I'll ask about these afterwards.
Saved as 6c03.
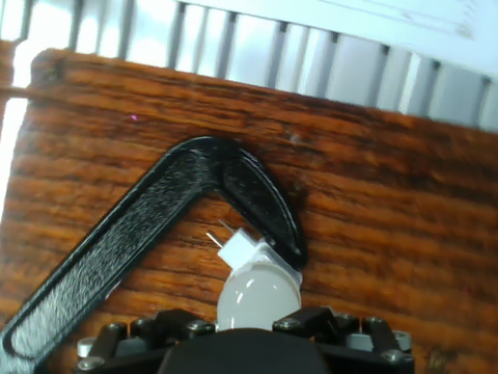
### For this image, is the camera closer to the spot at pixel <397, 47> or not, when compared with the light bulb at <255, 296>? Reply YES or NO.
NO.

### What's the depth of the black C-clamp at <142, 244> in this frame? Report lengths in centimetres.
37.5 cm.

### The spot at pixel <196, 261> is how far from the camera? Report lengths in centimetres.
38.7 cm.

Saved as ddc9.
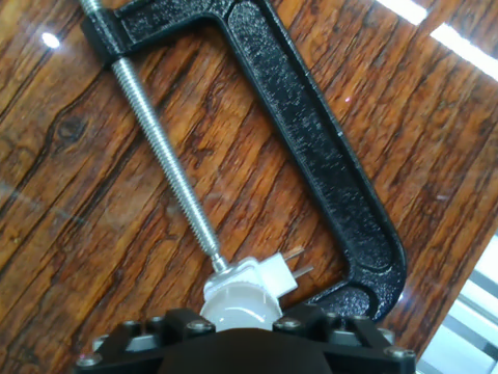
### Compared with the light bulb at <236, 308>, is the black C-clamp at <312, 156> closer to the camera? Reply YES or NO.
NO.

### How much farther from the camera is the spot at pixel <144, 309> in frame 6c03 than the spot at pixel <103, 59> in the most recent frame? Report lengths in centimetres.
5.4 cm.

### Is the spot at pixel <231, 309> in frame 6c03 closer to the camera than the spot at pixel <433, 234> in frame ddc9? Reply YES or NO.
YES.

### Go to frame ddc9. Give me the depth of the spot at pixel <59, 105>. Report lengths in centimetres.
36.5 cm.

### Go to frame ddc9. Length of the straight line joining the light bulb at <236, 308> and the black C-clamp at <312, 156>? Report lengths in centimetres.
15.5 cm.

